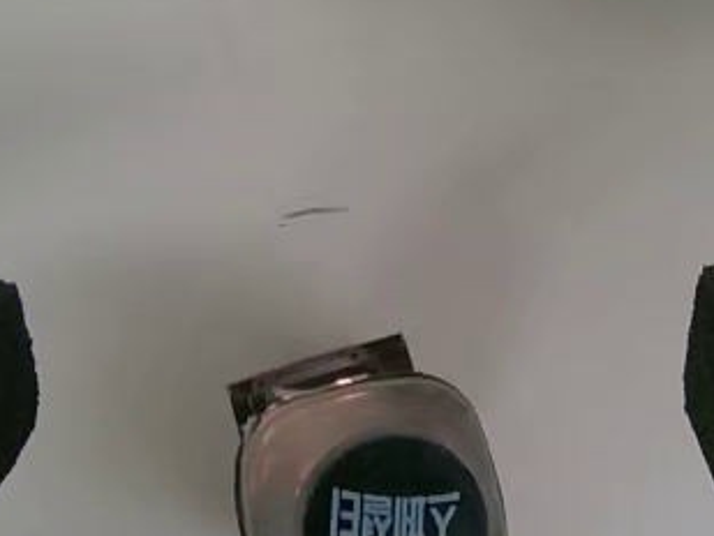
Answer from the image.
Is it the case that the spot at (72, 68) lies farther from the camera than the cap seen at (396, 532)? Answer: Yes
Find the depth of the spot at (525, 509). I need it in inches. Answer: 13.8 in
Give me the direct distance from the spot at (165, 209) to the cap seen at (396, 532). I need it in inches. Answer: 8.2 in
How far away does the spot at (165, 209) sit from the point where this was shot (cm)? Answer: 35.6 cm
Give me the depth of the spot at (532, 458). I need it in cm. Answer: 35.3 cm
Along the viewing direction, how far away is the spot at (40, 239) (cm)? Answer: 35.1 cm
